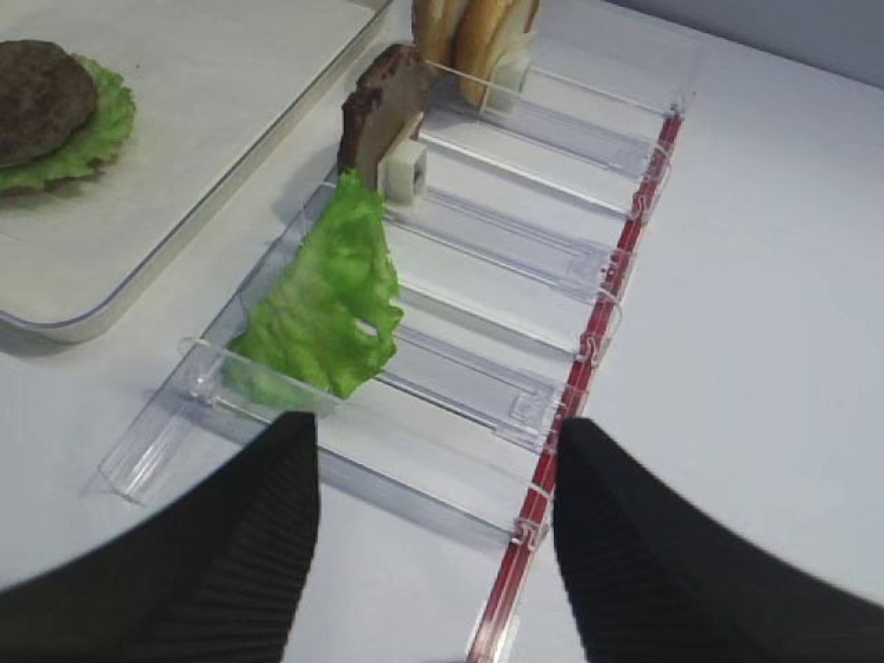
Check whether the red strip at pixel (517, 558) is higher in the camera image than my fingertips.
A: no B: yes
A
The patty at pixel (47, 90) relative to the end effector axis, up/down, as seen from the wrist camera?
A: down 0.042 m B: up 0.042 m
B
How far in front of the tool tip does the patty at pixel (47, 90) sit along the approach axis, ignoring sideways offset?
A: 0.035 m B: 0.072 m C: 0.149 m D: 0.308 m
D
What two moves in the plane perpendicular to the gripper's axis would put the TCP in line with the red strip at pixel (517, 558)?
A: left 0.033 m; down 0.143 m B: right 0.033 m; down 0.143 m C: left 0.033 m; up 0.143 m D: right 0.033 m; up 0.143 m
B
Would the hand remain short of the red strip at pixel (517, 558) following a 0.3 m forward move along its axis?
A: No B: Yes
A
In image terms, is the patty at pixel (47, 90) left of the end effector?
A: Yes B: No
A
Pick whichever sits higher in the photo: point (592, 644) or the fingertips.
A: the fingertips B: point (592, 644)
A
